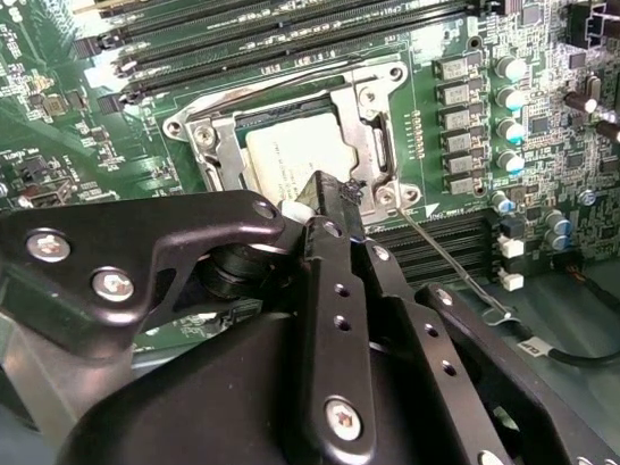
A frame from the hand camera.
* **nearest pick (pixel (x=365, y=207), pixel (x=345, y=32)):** pixel (x=345, y=32)
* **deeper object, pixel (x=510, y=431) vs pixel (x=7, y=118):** pixel (x=7, y=118)
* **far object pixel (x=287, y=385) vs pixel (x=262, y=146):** pixel (x=262, y=146)
